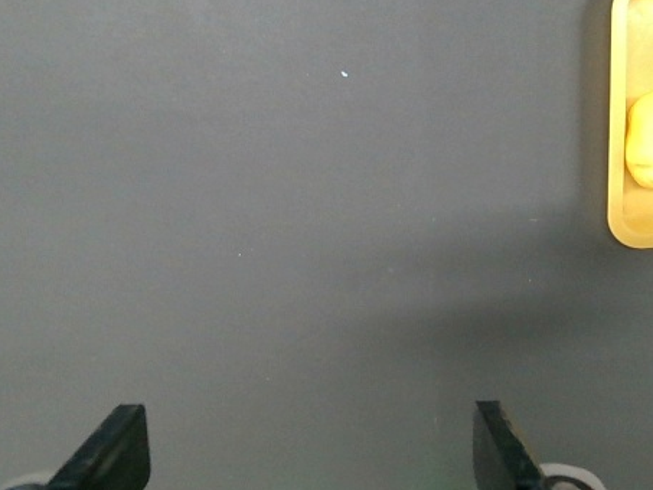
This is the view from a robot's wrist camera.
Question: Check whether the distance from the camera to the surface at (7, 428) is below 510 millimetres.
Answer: No

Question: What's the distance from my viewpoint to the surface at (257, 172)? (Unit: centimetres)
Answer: 57.2

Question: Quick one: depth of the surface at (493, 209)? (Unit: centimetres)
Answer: 56.9

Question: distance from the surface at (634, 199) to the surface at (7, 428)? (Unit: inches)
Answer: 29.0

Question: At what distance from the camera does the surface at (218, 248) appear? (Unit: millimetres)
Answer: 594

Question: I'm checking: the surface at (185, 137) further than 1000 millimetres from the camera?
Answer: No

